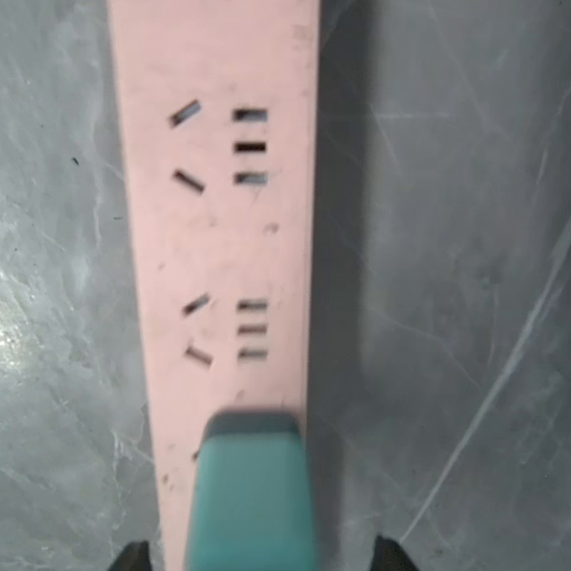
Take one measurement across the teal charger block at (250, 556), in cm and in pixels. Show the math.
Actual size ≈ 2.8 cm
Edges: (186, 558), (316, 555)
Apparent size = √((316 − 186)² + (558 − 555)²) = 130 px
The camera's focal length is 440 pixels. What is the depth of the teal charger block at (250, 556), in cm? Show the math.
Distance from the camera = focal length × actual size / apparent size = 440 × 2.8 / 130 = 9.5 cm
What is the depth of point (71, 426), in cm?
15.4
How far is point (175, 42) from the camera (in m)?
0.092
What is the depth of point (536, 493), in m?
0.180
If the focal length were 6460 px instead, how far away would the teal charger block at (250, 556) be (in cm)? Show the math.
Distance from the camera = focal length × actual size / apparent size = 6460 × 2.8 / 130 = 139.1 cm
